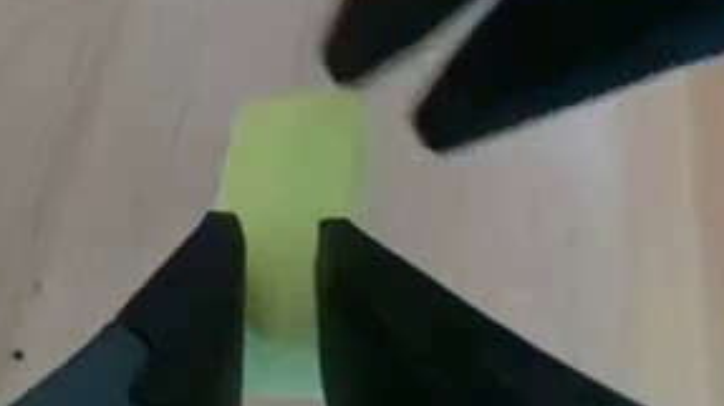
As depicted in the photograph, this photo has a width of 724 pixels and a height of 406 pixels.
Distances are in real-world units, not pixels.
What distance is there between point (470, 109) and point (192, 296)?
7.5 centimetres

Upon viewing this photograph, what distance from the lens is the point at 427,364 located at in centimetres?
7.4

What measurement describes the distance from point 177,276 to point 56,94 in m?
0.088

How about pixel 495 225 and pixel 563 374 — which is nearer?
pixel 563 374

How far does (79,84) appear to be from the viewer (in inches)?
6.41

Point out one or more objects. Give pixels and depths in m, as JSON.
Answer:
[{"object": "yellow-green eraser", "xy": [283, 276], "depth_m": 0.107}]

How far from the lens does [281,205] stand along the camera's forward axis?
0.113 m

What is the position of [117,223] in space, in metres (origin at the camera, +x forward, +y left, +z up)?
(0.162, 0.050, -0.004)

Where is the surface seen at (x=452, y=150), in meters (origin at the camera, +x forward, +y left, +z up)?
(0.148, -0.015, 0.009)

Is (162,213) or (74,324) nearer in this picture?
(74,324)

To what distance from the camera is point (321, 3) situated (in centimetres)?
22.6

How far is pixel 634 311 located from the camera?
30.0cm

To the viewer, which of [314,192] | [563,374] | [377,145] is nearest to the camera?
[563,374]

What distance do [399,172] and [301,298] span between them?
128mm

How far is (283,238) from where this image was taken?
0.110 m

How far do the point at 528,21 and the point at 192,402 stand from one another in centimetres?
10.1

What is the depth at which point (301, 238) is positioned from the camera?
110 millimetres

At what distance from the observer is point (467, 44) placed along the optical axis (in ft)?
0.487
